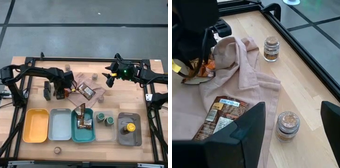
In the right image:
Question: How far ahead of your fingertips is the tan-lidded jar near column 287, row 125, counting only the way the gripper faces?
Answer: 11.9cm forward.

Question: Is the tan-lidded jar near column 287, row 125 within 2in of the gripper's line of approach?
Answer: no

